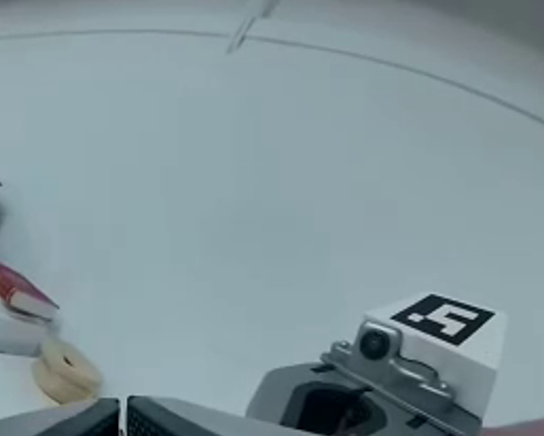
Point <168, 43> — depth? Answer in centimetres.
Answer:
roughly 131.5 cm
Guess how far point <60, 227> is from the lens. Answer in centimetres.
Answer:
roughly 92.9 cm
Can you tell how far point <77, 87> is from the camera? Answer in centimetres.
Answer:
roughly 123.3 cm
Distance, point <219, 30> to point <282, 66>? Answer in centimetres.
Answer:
roughly 37.3 cm
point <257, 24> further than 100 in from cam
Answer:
no
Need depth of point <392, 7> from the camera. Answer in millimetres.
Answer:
roughly 1380 mm
